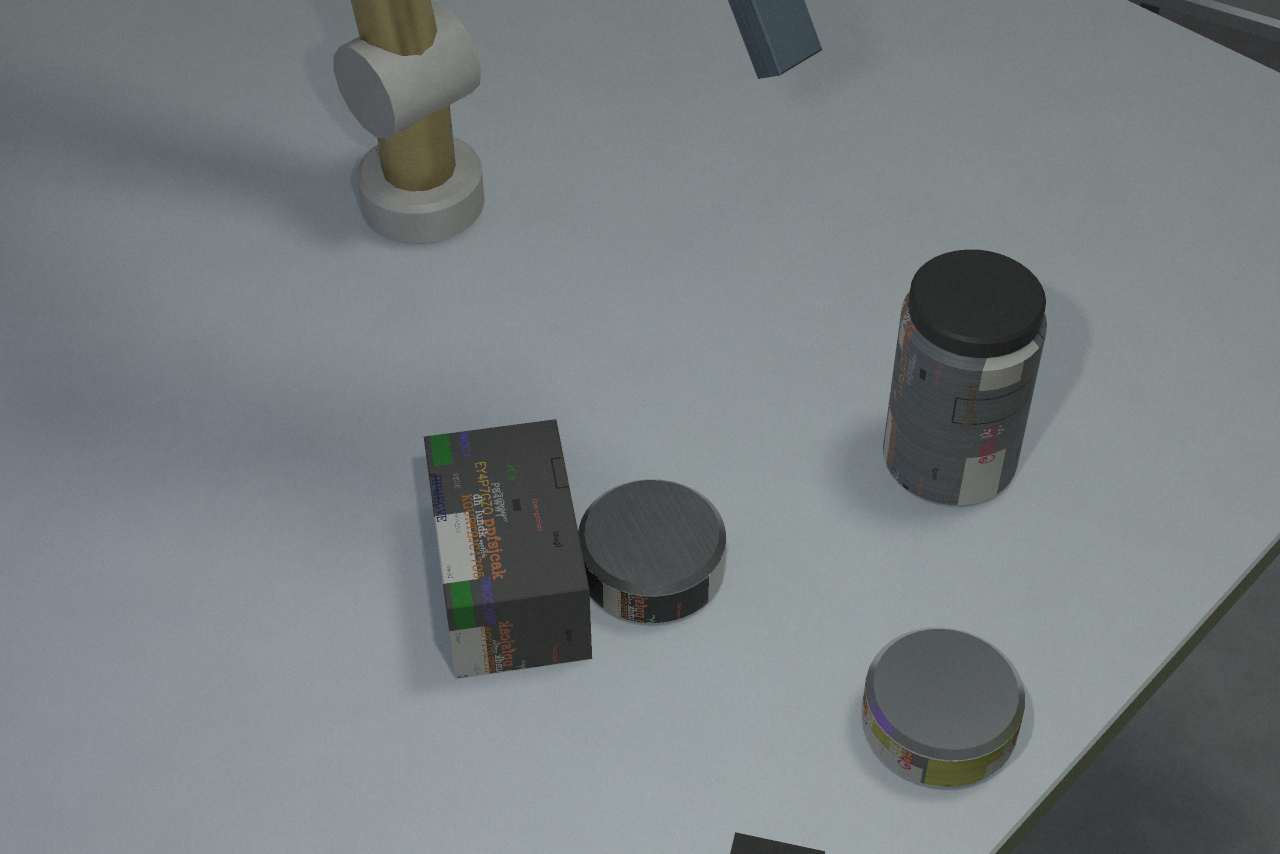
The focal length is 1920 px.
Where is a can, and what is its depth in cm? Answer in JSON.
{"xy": [942, 707], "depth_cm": 101.4}
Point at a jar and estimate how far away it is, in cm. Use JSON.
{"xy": [964, 376], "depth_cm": 106.2}
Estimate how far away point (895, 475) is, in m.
1.155
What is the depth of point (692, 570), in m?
1.076
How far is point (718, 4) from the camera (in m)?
1.488
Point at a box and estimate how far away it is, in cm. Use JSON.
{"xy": [508, 549], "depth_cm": 104.7}
